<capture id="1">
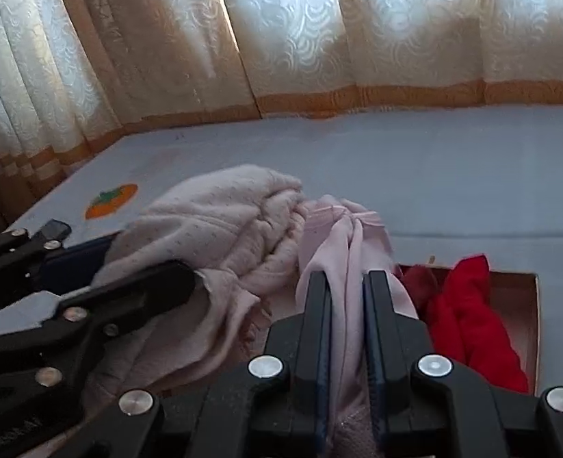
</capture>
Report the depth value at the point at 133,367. Approximately 6 in
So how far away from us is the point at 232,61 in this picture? Approximately 21 in
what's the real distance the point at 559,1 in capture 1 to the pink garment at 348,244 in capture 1 Approximately 15 in
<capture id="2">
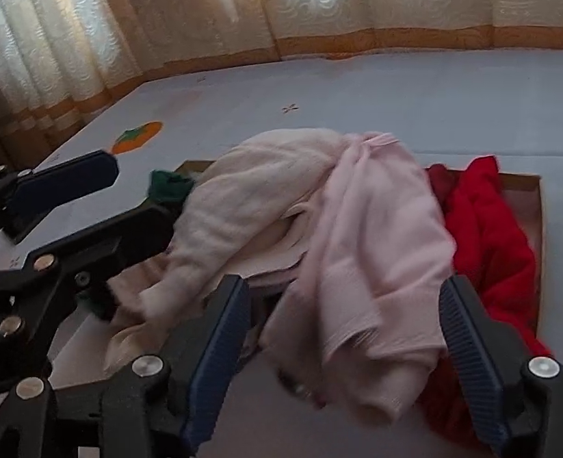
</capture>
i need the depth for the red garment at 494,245 Approximately 7 in
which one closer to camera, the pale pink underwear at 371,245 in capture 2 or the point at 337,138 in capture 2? The pale pink underwear at 371,245 in capture 2
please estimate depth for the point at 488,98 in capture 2 Approximately 14 in
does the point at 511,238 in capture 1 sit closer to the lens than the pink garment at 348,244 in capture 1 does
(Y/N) N
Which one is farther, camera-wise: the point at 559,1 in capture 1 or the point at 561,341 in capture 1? The point at 559,1 in capture 1
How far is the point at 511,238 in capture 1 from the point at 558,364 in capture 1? Approximately 4 in
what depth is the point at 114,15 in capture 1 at Approximately 22 in
